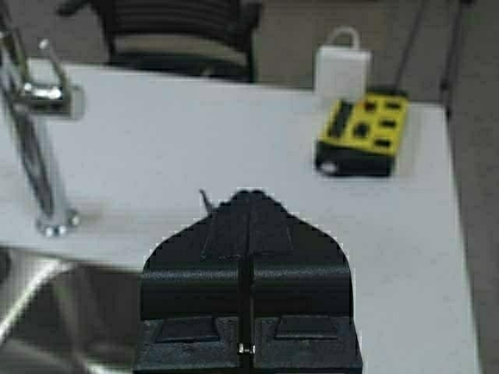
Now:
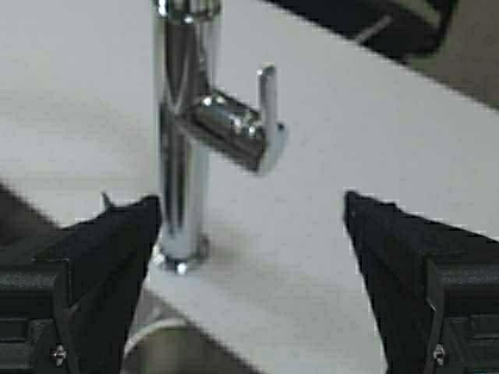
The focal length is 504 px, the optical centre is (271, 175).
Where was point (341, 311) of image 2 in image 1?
[180, 220]
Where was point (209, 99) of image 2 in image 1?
[29, 84]
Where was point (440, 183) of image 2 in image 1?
[236, 135]
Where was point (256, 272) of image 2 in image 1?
[116, 218]
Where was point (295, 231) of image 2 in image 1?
[138, 190]
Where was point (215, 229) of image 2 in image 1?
[80, 205]
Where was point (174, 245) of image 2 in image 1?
[49, 217]
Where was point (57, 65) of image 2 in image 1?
out of view
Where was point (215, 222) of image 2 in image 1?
[79, 202]
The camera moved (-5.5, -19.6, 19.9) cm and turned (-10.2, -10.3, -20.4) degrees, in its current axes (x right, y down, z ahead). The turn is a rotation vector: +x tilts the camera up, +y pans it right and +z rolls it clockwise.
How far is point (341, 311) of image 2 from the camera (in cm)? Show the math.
Match in image 1: (180, 220)
Lens distortion: small
With the camera's turn undone = (180, 220) rotated by (10.2, 10.3, 20.4) degrees = (276, 113)
Shift in y = 113 - 311 = -198 px
Pixels from centre = 113 - 175 = -62 px
Depth = (focal length * move down - pixels from centre * move ahead) / shift = (504 * (-19.6) - (-62) * 19.9) / (-198) = (-9878.4 - (-1233.8)) / (-198) = -8644.6 / (-198) = 43.7 cm
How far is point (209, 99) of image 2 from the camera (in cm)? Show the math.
Match in image 1: (29, 84)
Lens distortion: small
With the camera's turn undone = (29, 84) rotated by (10.2, 10.3, 20.4) degrees = (181, -67)
Shift in y = -67 - 99 = -166 px
Pixels from centre = -67 - 175 = -242 px
Depth = (focal length * move down - pixels from centre * move ahead) / shift = (504 * (-19.6) - (-242) * 19.9) / (-166) = (-9878.4 - (-4815.8)) / (-166) = -5062.6 / (-166) = 30.5 cm
